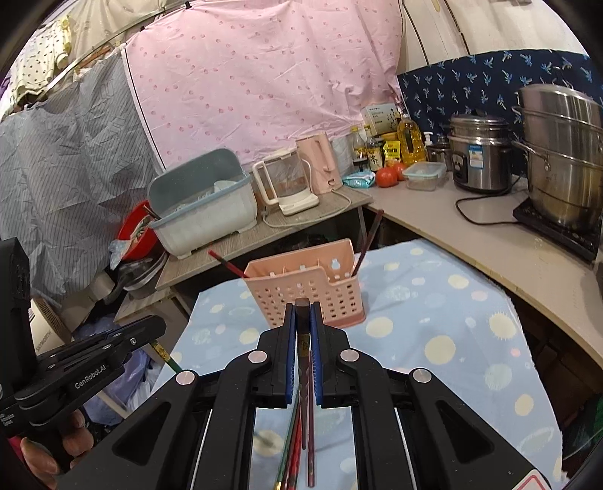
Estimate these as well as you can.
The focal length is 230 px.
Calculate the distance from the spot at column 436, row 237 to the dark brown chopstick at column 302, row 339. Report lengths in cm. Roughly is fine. 52 cm
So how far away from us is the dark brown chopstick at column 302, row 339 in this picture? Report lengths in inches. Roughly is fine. 4 in
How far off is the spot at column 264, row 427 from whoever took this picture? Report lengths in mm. 277 mm
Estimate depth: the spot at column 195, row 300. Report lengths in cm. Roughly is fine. 84 cm
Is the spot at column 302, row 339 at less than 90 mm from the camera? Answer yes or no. no
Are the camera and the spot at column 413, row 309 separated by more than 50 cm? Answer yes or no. no
